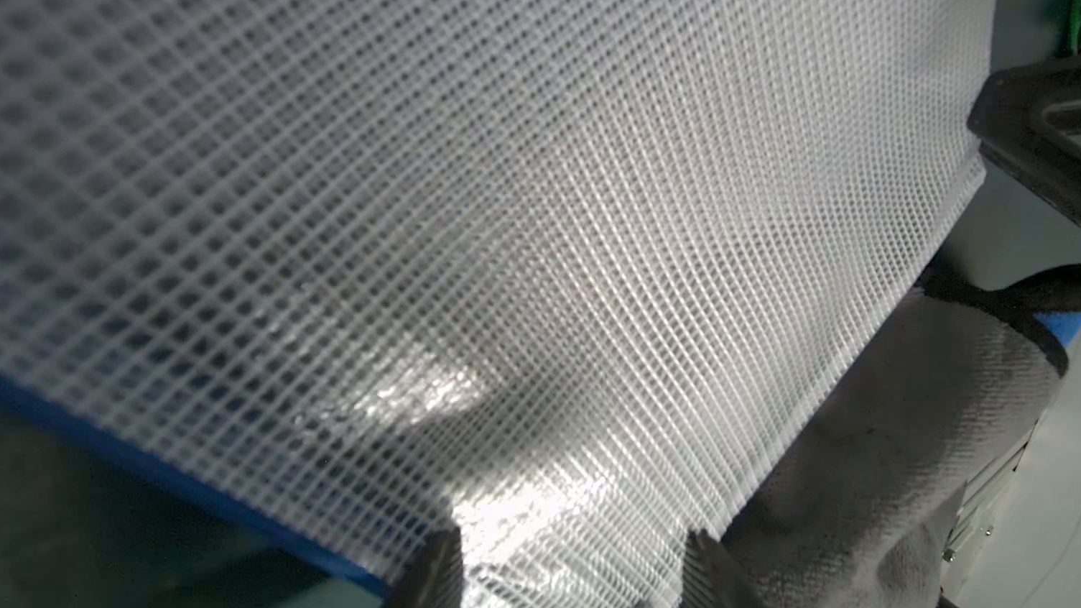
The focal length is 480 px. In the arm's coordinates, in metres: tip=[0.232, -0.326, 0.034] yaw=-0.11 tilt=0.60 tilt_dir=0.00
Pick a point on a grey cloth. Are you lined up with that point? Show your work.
Grey cloth: pixel (865, 471)
Spot straight below the gripper: (534, 505)
Offset right in the picture ≈ 0.108 m
Offset up in the picture ≈ -0.026 m (measured parallel to the ground, though from here the point appears above the landing spot)
Picture right, in the arm's axes = (cos(yaw), sin(yaw)) = (cos(-0.11), sin(-0.11)) = (0.994, -0.110)
Picture up, in the arm's axes = (-sin(yaw), cos(yaw)) = (0.110, 0.994)
Move = offset right * picture right + offset up * picture up = 0.108 * (0.994, -0.110) + (-0.026) * (0.110, 0.994) = (0.104, -0.038) m
Goal = tip + move = (0.232, -0.326) + (0.104, -0.038) = (0.336, -0.364) m
Distance to move = sqrt(0.104^2 + (-0.038)^2) = 0.111 m
Lined up (within 0.02 m)? 0.111 >= 0.02, so no
